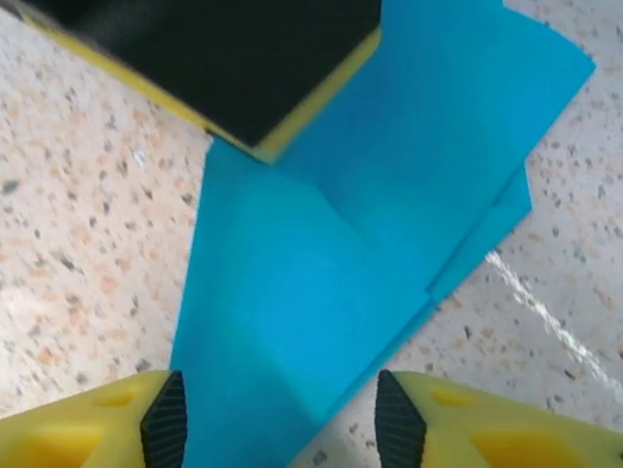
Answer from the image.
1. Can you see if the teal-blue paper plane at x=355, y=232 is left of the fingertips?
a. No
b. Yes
a
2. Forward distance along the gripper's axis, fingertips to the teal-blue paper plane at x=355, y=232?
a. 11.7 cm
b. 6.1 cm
b
